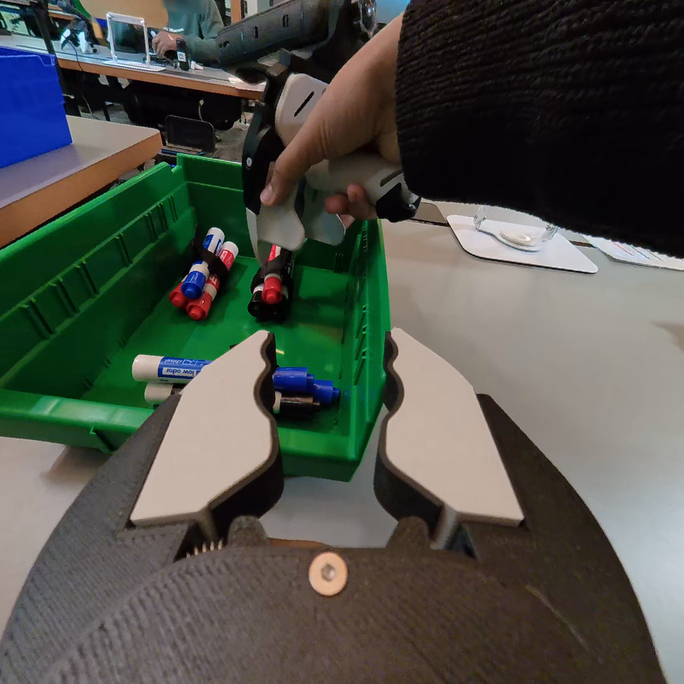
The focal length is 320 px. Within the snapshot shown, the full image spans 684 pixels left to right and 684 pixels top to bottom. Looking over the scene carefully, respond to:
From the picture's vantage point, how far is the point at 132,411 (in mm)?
165

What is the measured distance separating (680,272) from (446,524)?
0.797m

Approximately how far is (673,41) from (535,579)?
0.140 metres

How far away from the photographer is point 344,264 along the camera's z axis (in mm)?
400

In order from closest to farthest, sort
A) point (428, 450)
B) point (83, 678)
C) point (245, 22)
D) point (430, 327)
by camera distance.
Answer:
point (83, 678) → point (428, 450) → point (245, 22) → point (430, 327)

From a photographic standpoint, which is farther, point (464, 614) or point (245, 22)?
point (245, 22)

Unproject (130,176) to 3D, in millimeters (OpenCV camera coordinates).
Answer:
(-359, -280, 551)

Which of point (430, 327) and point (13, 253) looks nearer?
point (13, 253)

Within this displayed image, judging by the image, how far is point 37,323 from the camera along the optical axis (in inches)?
7.32

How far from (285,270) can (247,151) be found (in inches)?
4.32

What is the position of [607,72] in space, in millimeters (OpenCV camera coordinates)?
(81, -82, 104)

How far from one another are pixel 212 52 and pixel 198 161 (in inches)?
81.38

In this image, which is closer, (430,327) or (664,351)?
(430,327)

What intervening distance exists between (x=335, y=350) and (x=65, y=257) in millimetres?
206

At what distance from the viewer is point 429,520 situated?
0.065 m

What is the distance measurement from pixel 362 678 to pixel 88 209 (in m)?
0.290

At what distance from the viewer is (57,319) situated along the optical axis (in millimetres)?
202

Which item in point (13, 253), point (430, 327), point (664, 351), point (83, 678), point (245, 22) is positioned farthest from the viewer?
point (664, 351)

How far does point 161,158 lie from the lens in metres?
0.500

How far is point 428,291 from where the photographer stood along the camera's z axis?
0.410 m

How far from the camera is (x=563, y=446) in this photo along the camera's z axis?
0.260 metres

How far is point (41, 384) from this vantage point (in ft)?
0.625

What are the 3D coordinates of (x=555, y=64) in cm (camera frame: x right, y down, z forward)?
(7.1, -9.1, 11.2)
